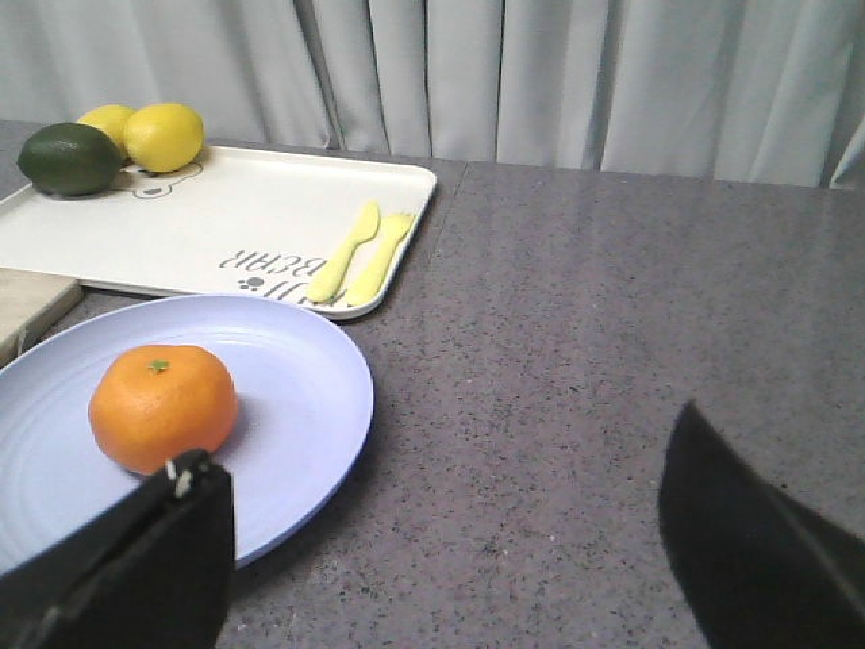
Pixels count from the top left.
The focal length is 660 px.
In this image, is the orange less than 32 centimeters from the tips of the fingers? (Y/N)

Y

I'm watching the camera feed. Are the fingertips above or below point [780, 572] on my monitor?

above

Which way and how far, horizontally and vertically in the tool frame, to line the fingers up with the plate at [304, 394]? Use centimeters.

8.2 left / 12.4 down

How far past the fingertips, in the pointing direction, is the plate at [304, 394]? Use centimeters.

27.2

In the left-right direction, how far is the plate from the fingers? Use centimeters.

8.2 left

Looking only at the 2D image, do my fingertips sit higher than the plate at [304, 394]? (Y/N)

N

